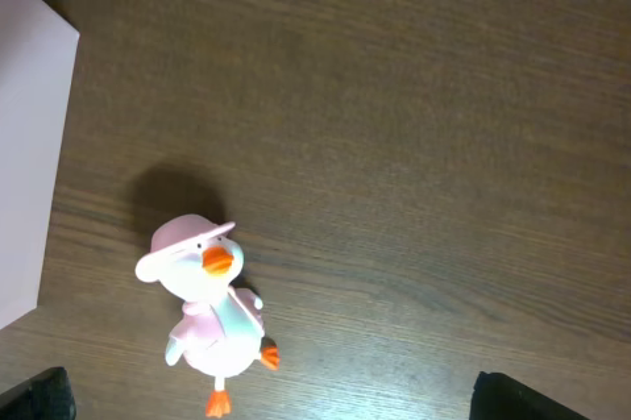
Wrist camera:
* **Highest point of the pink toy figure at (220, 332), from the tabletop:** 0.053 m
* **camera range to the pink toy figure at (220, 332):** 0.256 m
